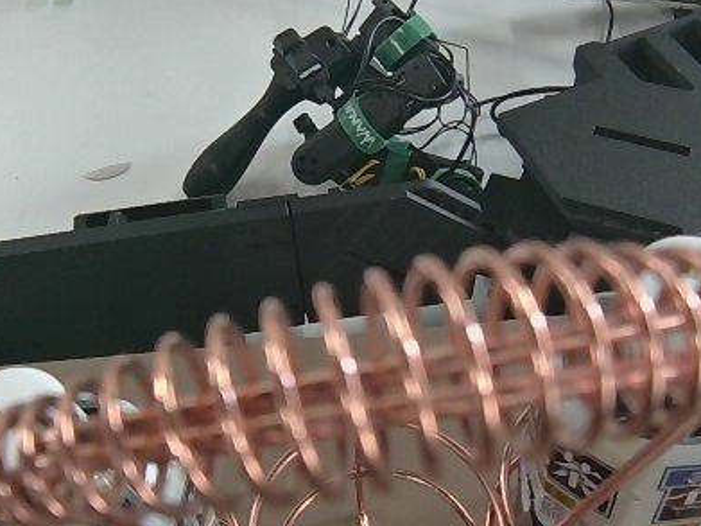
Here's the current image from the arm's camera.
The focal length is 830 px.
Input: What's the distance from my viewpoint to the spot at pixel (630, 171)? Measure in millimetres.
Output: approx. 466 millimetres
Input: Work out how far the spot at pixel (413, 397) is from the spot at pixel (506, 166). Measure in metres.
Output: approx. 0.561 metres
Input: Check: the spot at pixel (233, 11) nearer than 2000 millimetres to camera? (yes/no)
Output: yes
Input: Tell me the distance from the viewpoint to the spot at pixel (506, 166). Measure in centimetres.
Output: approx. 62.5 centimetres
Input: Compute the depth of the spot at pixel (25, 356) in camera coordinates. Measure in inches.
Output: approx. 19.4 inches
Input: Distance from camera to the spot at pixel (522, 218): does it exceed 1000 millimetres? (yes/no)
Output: no
